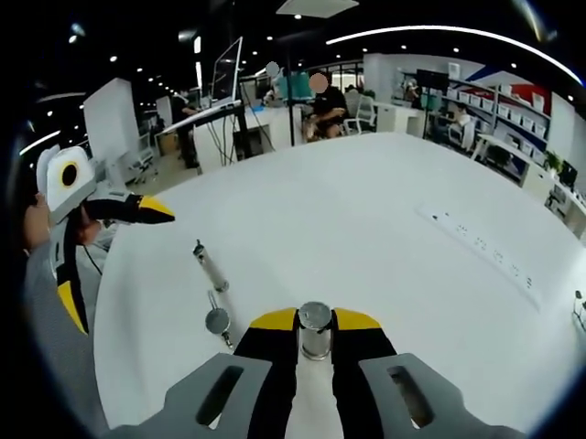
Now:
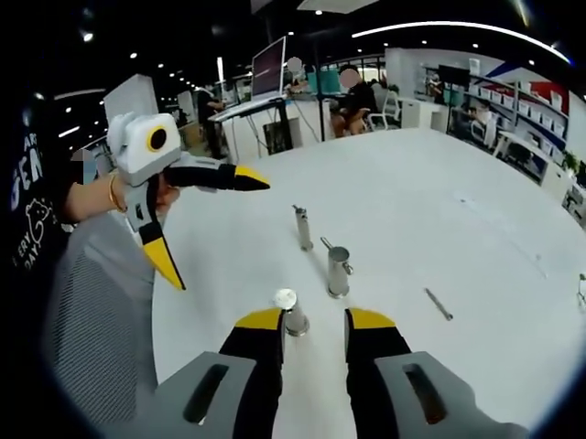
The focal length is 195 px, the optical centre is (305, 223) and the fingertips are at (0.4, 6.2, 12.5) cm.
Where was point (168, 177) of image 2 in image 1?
[87, 211]
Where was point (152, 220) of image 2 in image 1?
[65, 261]
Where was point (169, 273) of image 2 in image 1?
[74, 316]
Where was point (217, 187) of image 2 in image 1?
[127, 220]
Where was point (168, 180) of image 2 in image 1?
[88, 213]
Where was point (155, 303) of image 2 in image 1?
[96, 335]
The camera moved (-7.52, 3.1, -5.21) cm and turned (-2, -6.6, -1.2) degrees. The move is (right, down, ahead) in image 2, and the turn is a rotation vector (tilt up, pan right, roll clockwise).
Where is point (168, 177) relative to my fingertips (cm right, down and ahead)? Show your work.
In image 1: (87, 211)
Lens distortion: too large to triangulate
Depth ~ 19.3 cm
Right of the camera ~ -17.0 cm
Down from the camera ~ -5.7 cm
Offset = (right, down, depth) - fingertips = (-17.0, -5.7, 19.3) - (0.4, 6.2, 12.5) = (-17.4, -11.9, 6.8) cm
Would the fingertips close on that exact spot? no
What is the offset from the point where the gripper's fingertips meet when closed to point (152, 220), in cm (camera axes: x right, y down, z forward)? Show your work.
In image 1: (65, 261)
Lens distortion: too large to triangulate
Depth ~ 14.4 cm
Right of the camera ~ -14.6 cm
Down from the camera ~ -0.2 cm
Offset = (right, down, depth) - fingertips = (-14.6, -0.2, 14.4) - (0.4, 6.2, 12.5) = (-15.0, -6.4, 1.9) cm
Would the fingertips close on that exact spot? no
